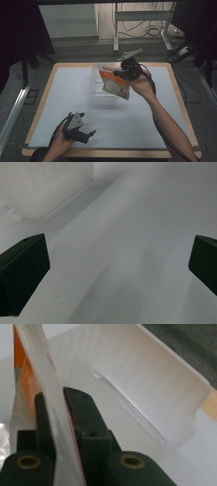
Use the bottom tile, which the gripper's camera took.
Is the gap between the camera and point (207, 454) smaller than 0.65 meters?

yes

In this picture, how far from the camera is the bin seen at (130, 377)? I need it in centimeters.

roughly 36.7 centimeters

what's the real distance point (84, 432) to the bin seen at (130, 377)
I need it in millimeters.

roughly 290 millimeters

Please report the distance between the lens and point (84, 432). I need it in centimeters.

roughly 8.2 centimeters

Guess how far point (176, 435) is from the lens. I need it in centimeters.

roughly 34.4 centimeters

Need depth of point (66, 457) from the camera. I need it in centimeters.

roughly 7.6 centimeters

